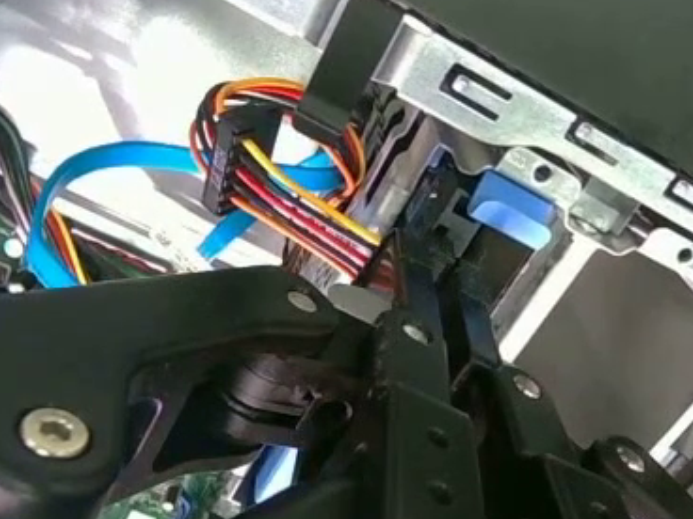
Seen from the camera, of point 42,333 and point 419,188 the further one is point 419,188.
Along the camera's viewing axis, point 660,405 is 7.2 inches out.
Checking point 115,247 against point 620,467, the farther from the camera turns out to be point 115,247.
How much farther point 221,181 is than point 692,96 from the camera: 1.4 inches.
